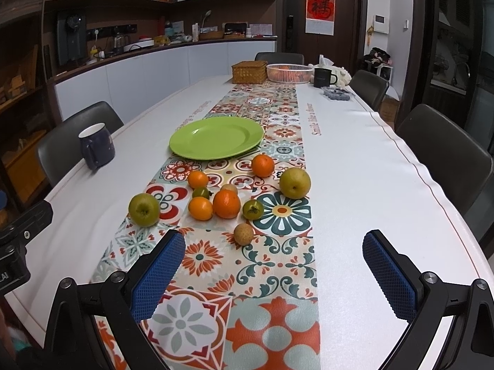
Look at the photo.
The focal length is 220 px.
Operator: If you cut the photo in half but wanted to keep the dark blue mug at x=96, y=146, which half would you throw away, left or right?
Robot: right
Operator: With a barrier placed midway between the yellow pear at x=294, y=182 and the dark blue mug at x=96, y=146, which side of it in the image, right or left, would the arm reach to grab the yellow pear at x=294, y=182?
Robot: right
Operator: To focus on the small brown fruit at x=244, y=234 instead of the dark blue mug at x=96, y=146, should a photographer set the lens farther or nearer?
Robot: nearer
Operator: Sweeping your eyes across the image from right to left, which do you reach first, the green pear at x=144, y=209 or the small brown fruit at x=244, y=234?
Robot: the small brown fruit
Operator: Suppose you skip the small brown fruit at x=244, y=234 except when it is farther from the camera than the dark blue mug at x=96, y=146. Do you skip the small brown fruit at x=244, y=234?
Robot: yes
